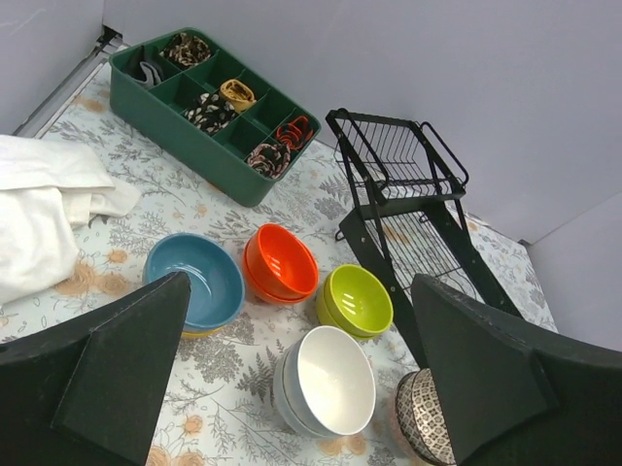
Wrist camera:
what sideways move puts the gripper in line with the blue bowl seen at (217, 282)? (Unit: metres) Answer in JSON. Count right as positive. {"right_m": -0.104}
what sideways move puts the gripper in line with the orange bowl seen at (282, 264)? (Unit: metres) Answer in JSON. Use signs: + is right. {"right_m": -0.030}
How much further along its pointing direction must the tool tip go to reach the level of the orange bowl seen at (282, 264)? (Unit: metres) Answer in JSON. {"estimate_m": 0.236}
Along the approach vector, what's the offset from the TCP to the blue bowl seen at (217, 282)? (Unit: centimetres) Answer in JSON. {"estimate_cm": 17.2}
